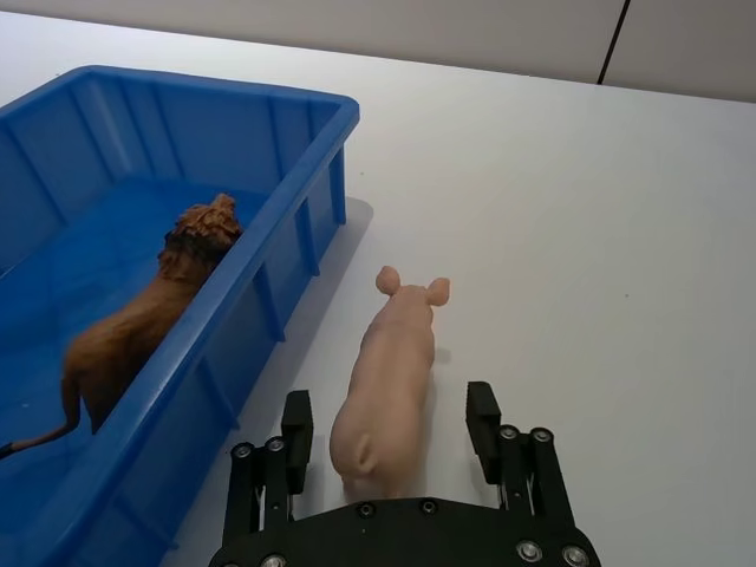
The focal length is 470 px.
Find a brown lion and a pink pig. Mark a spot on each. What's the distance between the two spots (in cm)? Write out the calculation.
Brown lion: pixel (152, 313), depth ≈ 16.9 cm
Pink pig: pixel (397, 366), depth ≈ 15.7 cm
Gap across the image ≈ 9.0 cm
Depth gap = 16.9 - 15.7 = 1.2 cm
Straight-line distance = √(gap across the image² + depth gap²) = √(9.0² + 1.2²) = 9.1 cm
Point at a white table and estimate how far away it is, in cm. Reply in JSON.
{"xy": [568, 235], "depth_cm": 28.7}
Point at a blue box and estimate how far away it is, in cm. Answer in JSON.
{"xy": [297, 208], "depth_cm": 19.5}
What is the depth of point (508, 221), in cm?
29.6
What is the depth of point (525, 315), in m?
0.240
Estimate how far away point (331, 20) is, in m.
0.481
